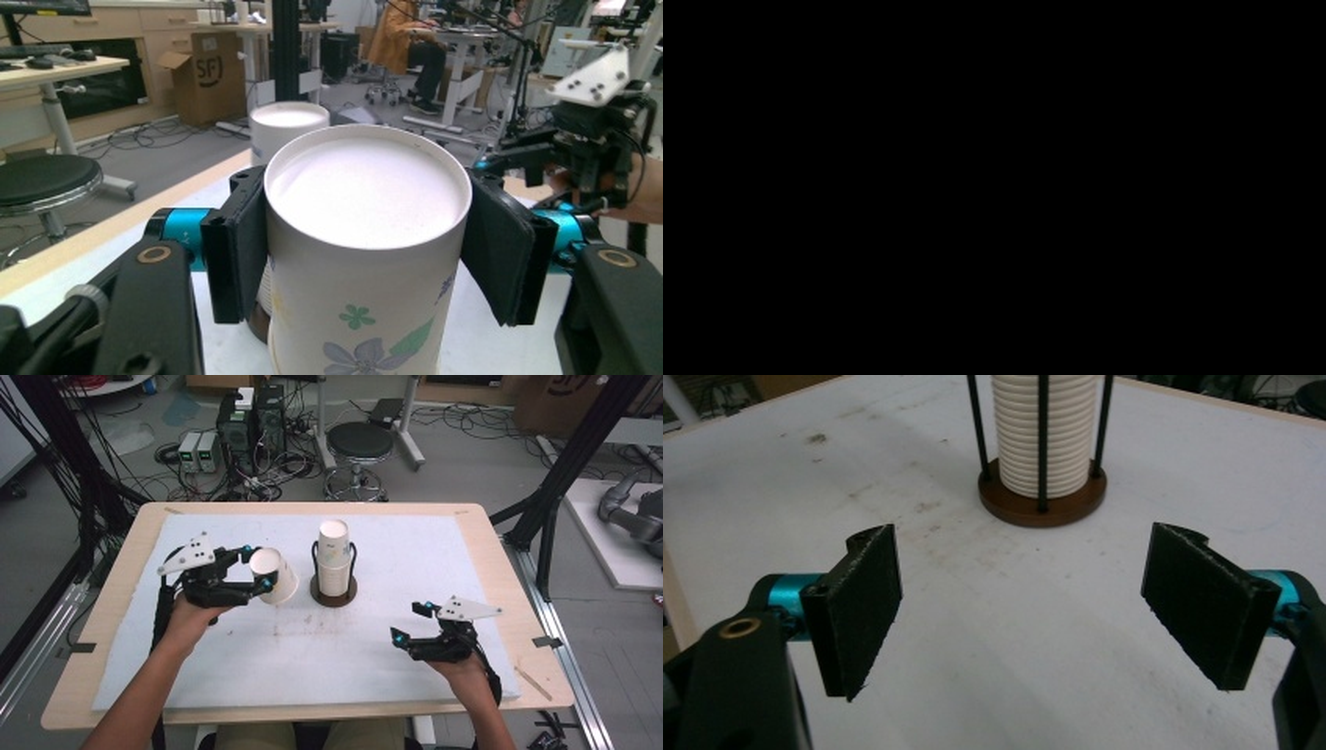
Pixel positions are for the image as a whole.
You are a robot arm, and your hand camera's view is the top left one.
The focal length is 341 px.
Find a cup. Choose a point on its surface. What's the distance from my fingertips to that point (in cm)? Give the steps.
Where the fingertips would meet: at (361, 210), depth ≈ 11.4 cm
Cup: at (368, 235), depth ≈ 8.2 cm
Forward = object depth − fingertip depth = 8.2 − 11.4 = -3.2 cm
Right of the fingertips ≈ -0.1 cm
Down from the fingertips ≈ 0.4 cm
Distance = √(forward² + right² + down²) = √((-3.2)² + (-0.1)² + 0.4²) = 3.2 cm
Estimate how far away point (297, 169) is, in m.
0.10
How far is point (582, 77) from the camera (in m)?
0.30
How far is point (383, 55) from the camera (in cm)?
304.3
